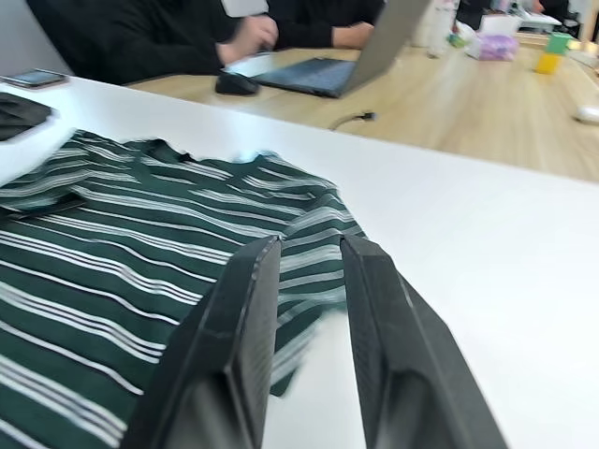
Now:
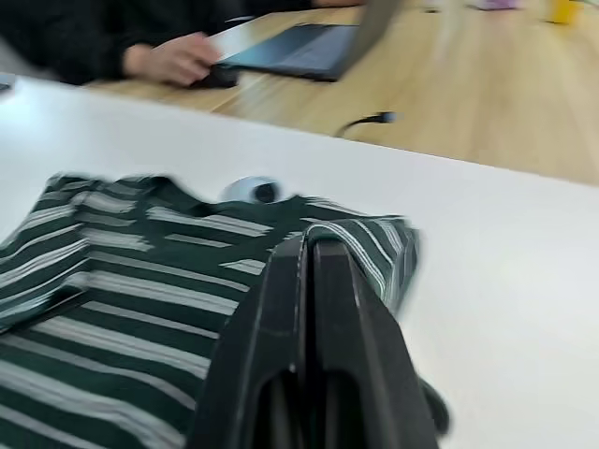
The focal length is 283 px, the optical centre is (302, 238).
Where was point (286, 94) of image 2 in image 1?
[296, 104]
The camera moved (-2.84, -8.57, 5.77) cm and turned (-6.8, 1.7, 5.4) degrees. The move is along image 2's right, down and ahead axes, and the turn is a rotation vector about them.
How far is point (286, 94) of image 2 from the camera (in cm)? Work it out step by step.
Same point in image 1: (296, 104)
Lens distortion: small
With the camera's turn undone = (296, 104) rotated by (6.8, -1.7, -5.4) degrees = (272, 62)
Parallax in y = 62 - 94 = -32 px
Pixels from centre = 62 - 238 = -176 px
Depth = (focal length * move down - pixels from centre * move ahead) / parallax = (283 * (-8.57) - (-176) * 5.77) / (-32) = (-2425.31 - (-1015.52)) / (-32) = -1409.79 / (-32) = 44.1 cm
